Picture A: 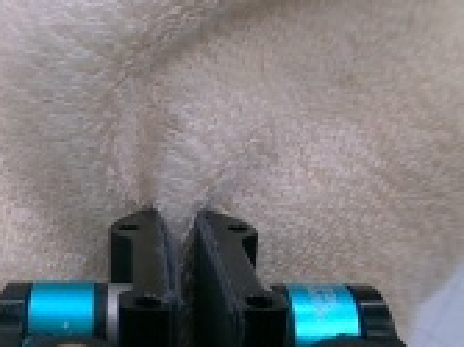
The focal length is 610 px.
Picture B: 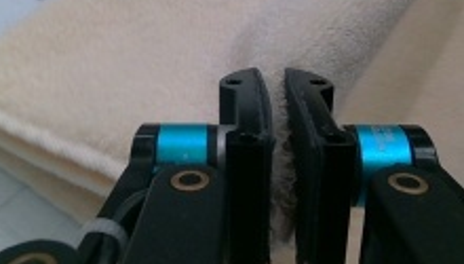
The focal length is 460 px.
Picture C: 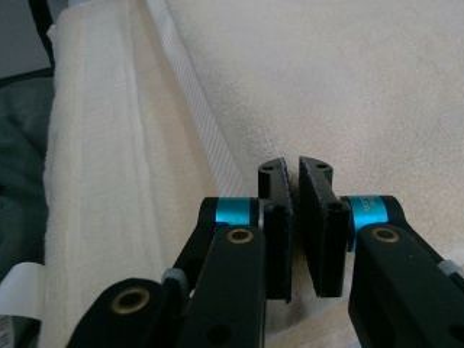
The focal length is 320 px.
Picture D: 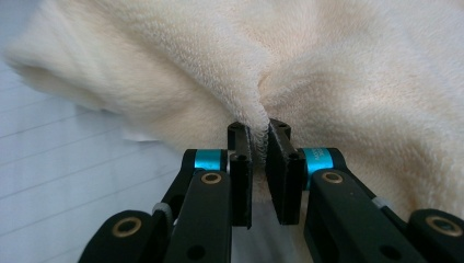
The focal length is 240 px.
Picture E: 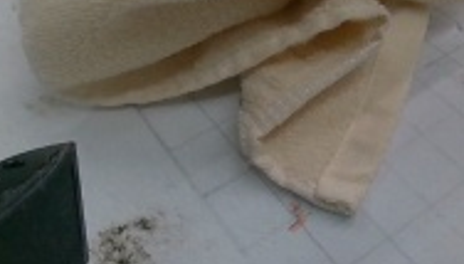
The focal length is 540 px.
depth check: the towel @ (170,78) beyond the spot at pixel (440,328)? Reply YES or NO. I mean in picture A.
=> NO
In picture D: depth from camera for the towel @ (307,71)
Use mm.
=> 134 millimetres
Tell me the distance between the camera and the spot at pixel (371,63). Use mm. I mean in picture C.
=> 208 millimetres
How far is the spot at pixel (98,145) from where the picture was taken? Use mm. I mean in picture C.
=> 202 millimetres
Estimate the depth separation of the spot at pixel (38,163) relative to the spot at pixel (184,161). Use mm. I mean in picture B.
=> 76 millimetres
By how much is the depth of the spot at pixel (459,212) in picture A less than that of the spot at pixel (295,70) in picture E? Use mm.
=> 40 millimetres
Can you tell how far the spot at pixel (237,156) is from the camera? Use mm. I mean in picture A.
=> 130 millimetres
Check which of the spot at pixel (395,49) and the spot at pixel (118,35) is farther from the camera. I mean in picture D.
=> the spot at pixel (395,49)
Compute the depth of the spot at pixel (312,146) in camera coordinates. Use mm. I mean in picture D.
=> 116 millimetres
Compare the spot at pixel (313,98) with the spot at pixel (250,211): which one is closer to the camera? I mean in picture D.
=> the spot at pixel (250,211)
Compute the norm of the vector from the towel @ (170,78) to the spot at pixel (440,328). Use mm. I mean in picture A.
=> 100 millimetres
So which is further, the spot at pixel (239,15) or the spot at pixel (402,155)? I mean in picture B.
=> the spot at pixel (239,15)
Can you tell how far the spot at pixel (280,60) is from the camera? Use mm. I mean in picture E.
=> 192 millimetres
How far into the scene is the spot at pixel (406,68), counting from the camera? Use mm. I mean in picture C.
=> 201 millimetres
